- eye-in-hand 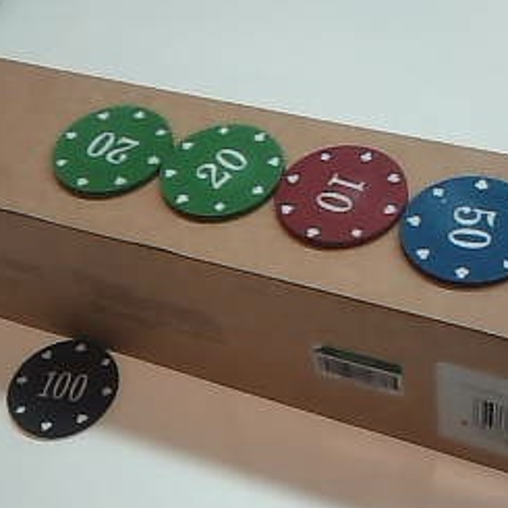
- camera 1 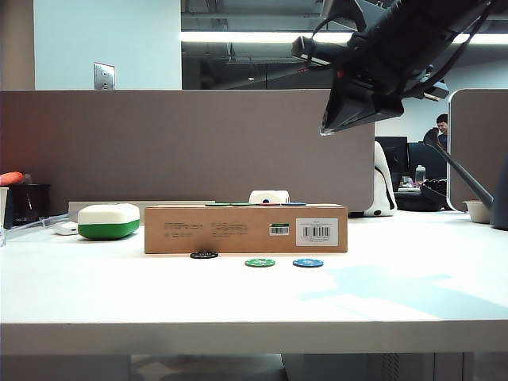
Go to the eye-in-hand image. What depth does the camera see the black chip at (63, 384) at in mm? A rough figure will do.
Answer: 325 mm
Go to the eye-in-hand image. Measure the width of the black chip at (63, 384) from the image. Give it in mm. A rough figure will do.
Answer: 40 mm
